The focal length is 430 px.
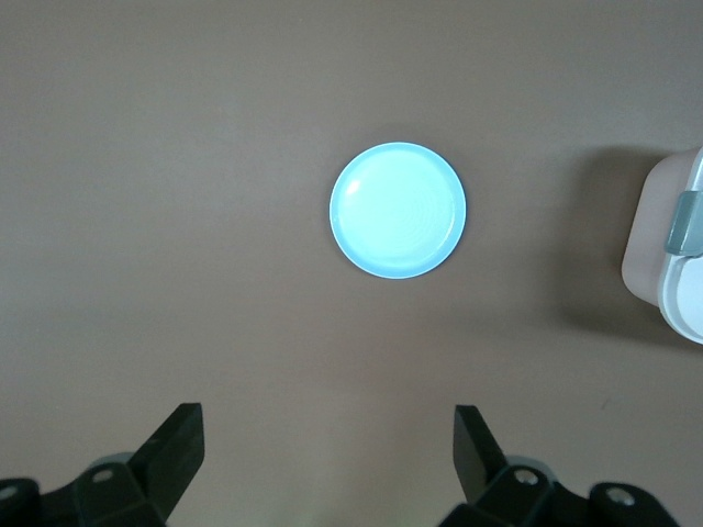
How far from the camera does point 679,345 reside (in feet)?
1.95

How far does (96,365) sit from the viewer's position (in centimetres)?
67.9

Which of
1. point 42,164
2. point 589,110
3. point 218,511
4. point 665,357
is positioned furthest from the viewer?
point 218,511

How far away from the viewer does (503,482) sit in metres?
0.10

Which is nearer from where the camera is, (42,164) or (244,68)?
(244,68)

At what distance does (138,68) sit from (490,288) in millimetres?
594

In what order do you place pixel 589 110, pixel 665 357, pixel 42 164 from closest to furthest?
pixel 589 110 < pixel 665 357 < pixel 42 164

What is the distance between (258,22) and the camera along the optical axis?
22.93 inches

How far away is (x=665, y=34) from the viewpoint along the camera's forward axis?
540mm

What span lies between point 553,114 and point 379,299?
344 millimetres

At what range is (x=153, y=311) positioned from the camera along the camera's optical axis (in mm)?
657

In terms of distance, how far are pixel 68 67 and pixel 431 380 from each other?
2.303ft

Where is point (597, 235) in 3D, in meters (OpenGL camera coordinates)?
(0.333, 0.045, -0.582)

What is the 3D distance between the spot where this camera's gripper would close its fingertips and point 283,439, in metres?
0.55

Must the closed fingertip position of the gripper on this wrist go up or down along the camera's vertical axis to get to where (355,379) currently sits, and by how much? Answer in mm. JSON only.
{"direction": "down", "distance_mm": 106}

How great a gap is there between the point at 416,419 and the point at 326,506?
0.21 m

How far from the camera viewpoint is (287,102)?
0.59 m

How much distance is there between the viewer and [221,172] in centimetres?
61.7

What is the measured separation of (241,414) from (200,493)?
162 mm

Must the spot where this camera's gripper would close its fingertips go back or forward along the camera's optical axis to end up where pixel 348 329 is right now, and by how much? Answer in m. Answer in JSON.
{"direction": "forward", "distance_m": 0.469}

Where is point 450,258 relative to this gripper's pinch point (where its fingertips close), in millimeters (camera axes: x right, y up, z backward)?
(146, 76, -441)

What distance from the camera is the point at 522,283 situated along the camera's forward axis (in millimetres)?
601

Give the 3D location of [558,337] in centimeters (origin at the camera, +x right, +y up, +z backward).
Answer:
(29.2, -9.9, -60.7)

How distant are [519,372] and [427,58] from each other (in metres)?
0.46

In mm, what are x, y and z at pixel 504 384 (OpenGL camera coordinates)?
(220, -172, -624)
